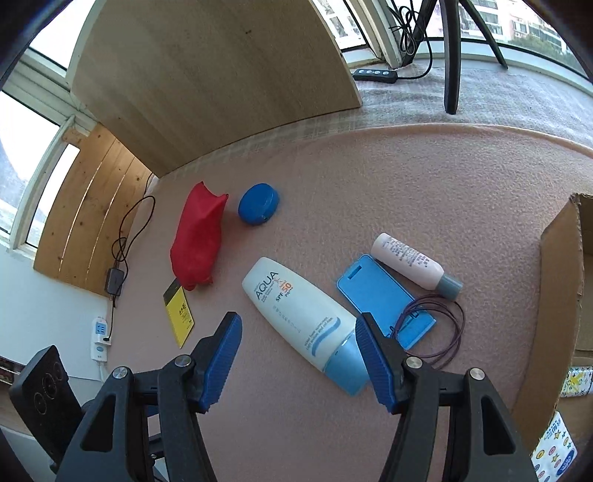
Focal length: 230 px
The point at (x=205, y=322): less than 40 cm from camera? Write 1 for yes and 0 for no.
1
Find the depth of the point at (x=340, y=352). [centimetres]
13.2 cm
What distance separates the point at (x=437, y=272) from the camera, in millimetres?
126 mm
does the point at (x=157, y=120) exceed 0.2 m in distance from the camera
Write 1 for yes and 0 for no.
1
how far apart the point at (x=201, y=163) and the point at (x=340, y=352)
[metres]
0.404 m
